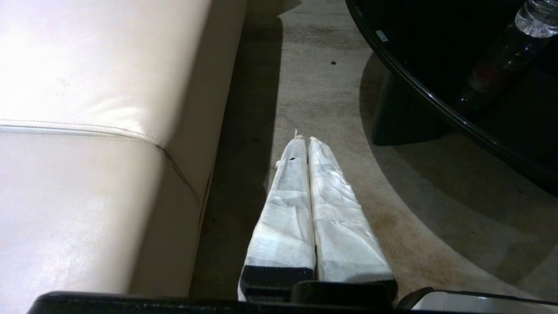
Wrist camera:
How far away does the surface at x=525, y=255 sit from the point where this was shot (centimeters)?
Maybe 69.6 cm.
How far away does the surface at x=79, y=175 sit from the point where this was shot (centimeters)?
Maybe 31.2 cm.
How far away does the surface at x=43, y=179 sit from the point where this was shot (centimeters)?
Maybe 30.8 cm.
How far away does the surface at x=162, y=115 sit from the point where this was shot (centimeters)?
Maybe 36.6 cm.
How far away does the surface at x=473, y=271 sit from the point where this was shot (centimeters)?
Maybe 67.8 cm.
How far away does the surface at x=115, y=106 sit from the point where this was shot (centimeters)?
Maybe 36.0 cm.
